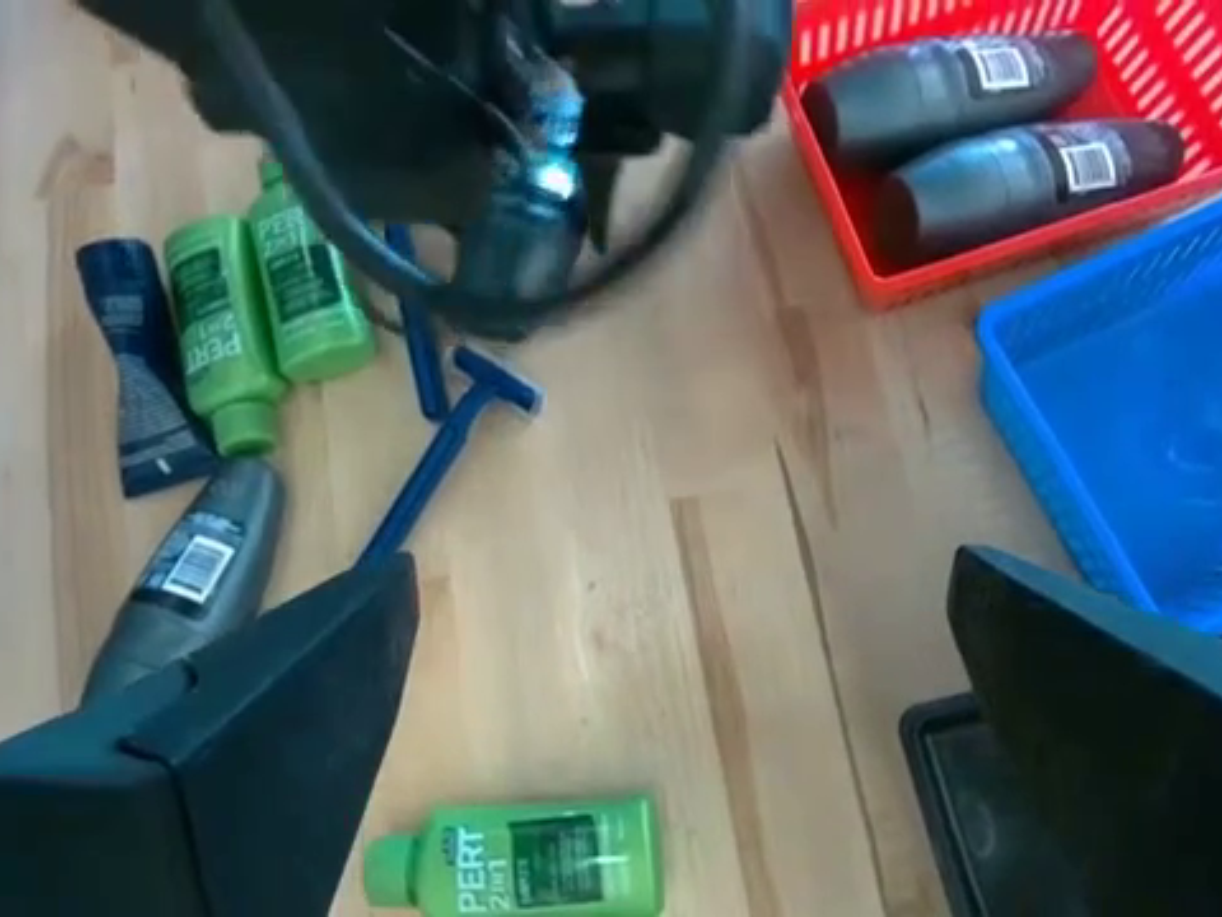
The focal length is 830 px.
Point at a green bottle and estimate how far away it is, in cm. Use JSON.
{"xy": [563, 857], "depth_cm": 26.6}
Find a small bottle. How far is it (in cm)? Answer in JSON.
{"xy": [920, 92], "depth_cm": 29.5}
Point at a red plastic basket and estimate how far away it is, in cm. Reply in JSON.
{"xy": [1197, 75], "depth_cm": 30.2}
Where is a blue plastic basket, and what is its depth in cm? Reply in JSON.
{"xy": [1215, 380], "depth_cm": 29.8}
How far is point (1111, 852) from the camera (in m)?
0.08
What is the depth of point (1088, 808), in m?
0.08
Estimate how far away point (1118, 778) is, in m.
0.08
